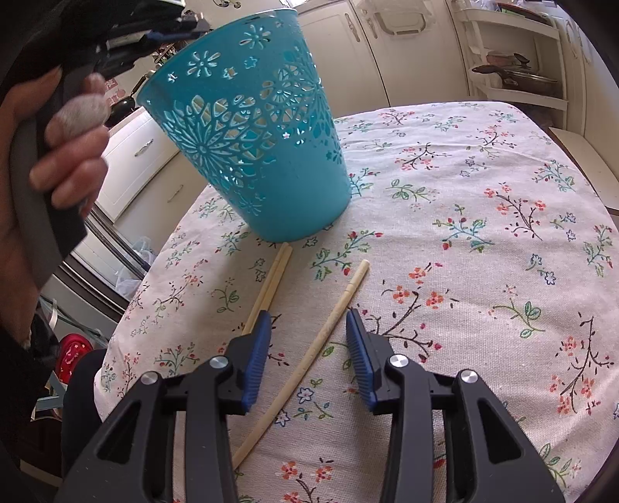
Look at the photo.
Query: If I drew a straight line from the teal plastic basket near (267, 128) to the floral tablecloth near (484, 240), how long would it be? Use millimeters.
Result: Just about 146 mm.
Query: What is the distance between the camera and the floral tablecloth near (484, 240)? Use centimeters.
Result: 11.9 cm from the camera.
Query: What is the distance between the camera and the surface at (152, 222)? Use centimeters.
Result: 103.1 cm.
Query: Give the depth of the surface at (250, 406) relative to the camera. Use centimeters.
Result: That's 6.8 cm.
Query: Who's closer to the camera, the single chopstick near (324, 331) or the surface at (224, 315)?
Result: The closer one is the single chopstick near (324, 331).
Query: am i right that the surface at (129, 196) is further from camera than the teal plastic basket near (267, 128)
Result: yes
